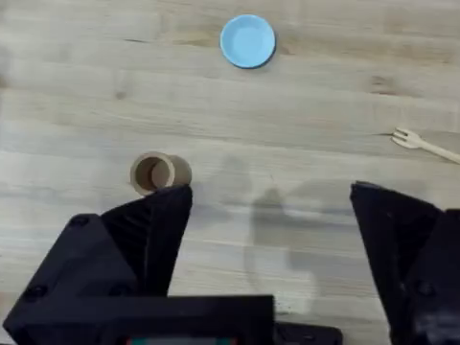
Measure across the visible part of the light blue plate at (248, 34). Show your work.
True size ≈ 7.9 cm
Opposite edges: (220, 41), (275, 41)
Apparent size = 275 − 220 = 55 px
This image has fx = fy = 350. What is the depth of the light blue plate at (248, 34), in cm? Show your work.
Depth = focal length × true size ÷ apparent size = 350 × 7.9 ÷ 55 = 50.3 cm
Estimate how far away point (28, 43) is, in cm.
51.8
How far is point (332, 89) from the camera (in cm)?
51.0
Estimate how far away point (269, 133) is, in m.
0.505
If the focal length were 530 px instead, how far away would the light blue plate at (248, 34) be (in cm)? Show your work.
Depth = focal length × true size ÷ apparent size = 530 × 7.9 ÷ 55 = 76.1 cm
